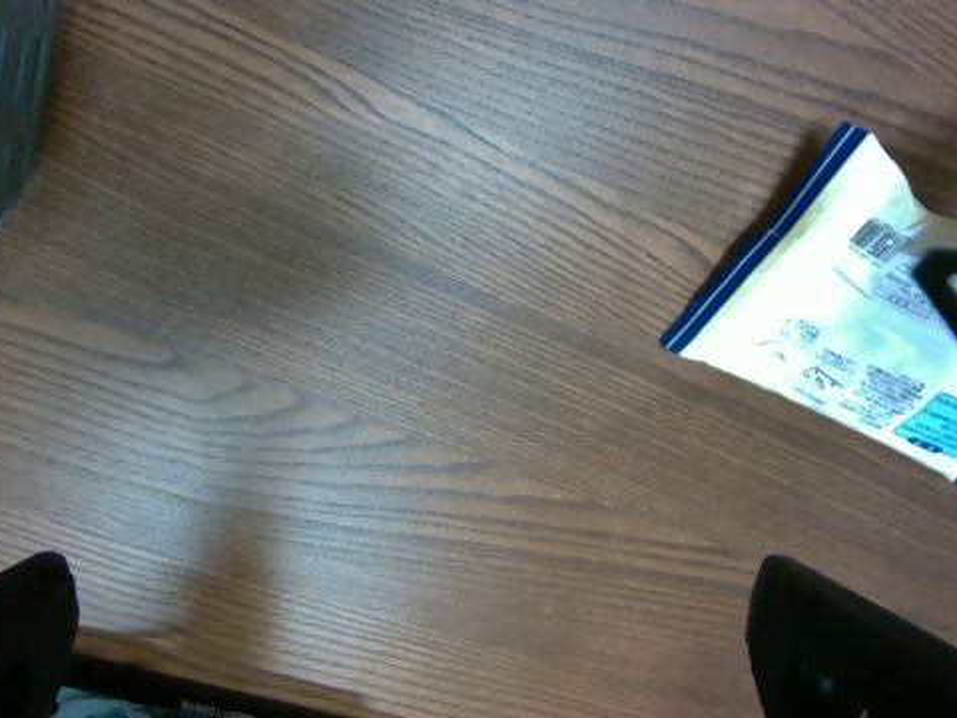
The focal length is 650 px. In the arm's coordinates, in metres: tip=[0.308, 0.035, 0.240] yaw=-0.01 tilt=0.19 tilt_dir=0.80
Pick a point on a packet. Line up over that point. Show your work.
Packet: pixel (814, 320)
Spot straight below the gripper: (338, 273)
Gap right in the picture ≈ 0.267 m
Gap up in the picture ≈ -0.026 m
Picture right, in the arm's axes = (cos(yaw), sin(yaw)) = (cos(-0.01), sin(-0.01)) = (1.000, -0.010)
Picture up, in the arm's axes = (-sin(yaw), cos(yaw)) = (0.010, 1.000)
Move = gap right × picture right + gap up × picture up = 0.267 × (1.000, -0.010) + (-0.026) × (0.010, 1.000) = (0.267, -0.029) m
Target = tip + move = (0.308, 0.035) + (0.267, -0.029) = (0.575, 0.006) m
Length of the move = √(0.267² + (-0.029)²) = 0.269 m
Lined up before moving (within 0.02 m)? 0.269 ≥ 0.02, so no
